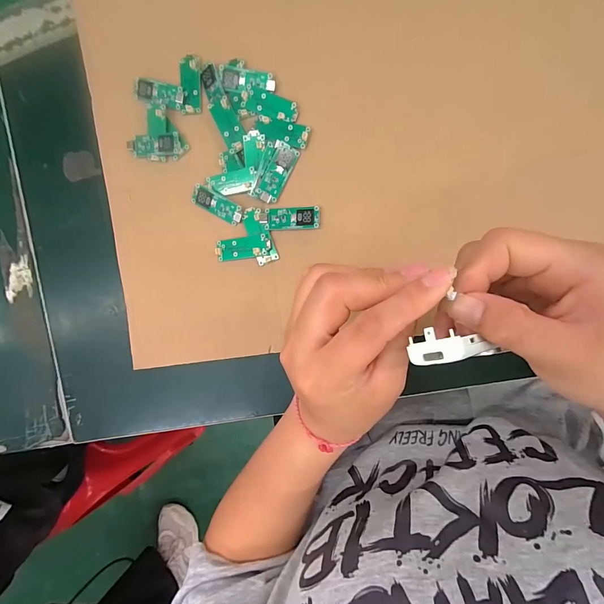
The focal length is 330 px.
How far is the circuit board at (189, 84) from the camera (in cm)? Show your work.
Endpoints: (190, 54), (190, 114)
Actual span ~ 5.4 cm
Span in pixels = 114 - 54 = 60 px
Depth = focal length * actual span / span in pixels = 330 * 5.4 / 60 = 29.7 cm
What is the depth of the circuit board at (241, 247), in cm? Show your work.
Endpoints: (216, 252), (273, 243)
Actual span ~ 5.2 cm
Span in pixels = sqrt((273 - 216)**2 + (252 - 243)**2) = 58 px
Depth = focal length * actual span / span in pixels = 330 * 5.2 / 58 = 29.6 cm
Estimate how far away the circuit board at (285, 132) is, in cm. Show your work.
Endpoints: (254, 124), (308, 139)
Actual span ~ 4.8 cm
Span in pixels = sqrt((308 - 254)**2 + (139 - 124)**2) = 56 px
Depth = focal length * actual span / span in pixels = 330 * 4.8 / 56 = 28.3 cm
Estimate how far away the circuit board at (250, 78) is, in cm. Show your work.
Endpoints: (220, 77), (275, 79)
Actual span ~ 4.8 cm
Span in pixels = sqrt((275 - 220)**2 + (79 - 77)**2) = 55 px
Depth = focal length * actual span / span in pixels = 330 * 4.8 / 55 = 28.8 cm
